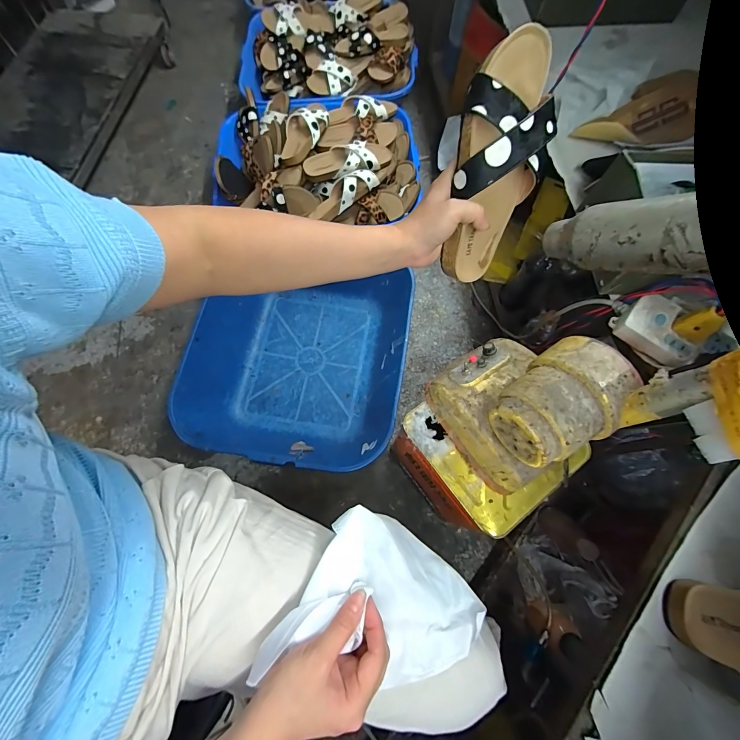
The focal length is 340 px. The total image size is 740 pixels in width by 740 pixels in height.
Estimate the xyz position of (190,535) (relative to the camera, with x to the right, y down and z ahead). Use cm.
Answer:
(-18.5, 17.0, 35.2)

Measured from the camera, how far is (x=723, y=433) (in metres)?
0.280

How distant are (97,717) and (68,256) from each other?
0.326 meters

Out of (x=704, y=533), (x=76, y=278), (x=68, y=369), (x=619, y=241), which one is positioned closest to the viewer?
(x=76, y=278)

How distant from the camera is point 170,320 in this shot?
1050 millimetres

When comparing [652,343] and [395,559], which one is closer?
[395,559]

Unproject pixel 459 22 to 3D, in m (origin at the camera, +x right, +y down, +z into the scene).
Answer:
(0.287, -1.110, 1.091)

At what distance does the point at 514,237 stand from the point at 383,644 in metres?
1.044

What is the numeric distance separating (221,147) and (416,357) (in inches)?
36.71

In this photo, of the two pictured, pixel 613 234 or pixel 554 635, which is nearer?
pixel 613 234

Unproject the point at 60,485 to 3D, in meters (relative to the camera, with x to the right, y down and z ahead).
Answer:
(-0.182, 0.068, 0.200)

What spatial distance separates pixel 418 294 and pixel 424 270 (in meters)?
0.100

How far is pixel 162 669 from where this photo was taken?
31.2 cm

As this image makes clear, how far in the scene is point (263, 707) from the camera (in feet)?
0.879

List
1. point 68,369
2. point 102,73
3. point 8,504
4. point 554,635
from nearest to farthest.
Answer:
1. point 8,504
2. point 554,635
3. point 68,369
4. point 102,73

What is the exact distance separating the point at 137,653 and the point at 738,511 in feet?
2.213

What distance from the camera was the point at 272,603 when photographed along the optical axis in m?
0.336

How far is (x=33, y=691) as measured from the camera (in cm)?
18.2

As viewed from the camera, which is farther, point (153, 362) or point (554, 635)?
point (153, 362)

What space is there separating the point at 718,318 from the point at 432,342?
26.08 inches

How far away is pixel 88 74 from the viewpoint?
1.273m

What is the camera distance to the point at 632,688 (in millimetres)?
363

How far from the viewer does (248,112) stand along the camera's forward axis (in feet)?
3.443
